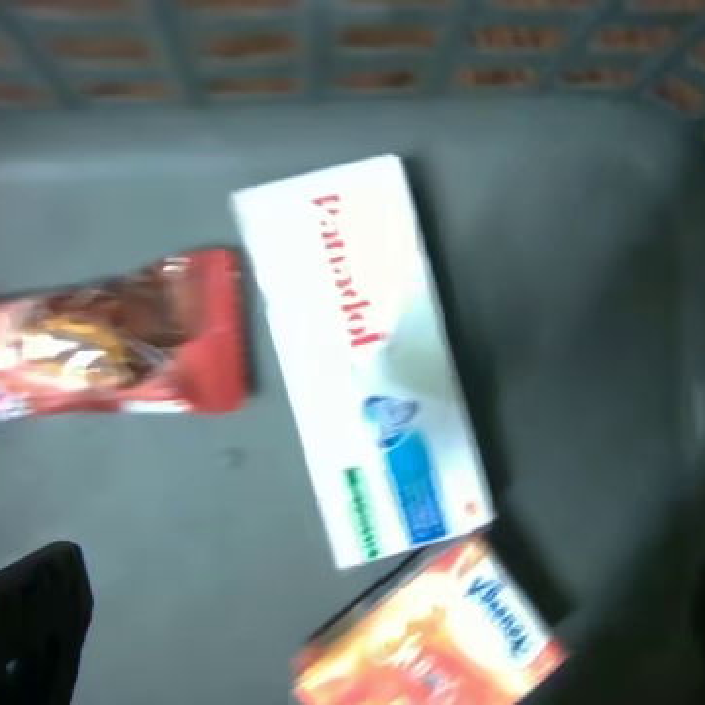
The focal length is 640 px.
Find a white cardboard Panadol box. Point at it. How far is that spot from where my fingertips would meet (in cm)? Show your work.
Where the fingertips would meet: pixel (379, 578), depth ≈ 9.5 cm
White cardboard Panadol box: pixel (328, 222), depth ≈ 19.3 cm
Ahead = object depth - fingertip depth = 19.3 - 9.5 = 9.8 cm
Right of the fingertips ≈ -1.7 cm
Down from the fingertips ≈ -7.3 cm
Total distance = √(ahead² + right² + down²) = √(9.8² + (-1.7)² + (-7.3)²) = 12.3 cm
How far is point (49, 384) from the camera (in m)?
0.19
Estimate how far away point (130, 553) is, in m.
0.21
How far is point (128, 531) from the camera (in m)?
0.21
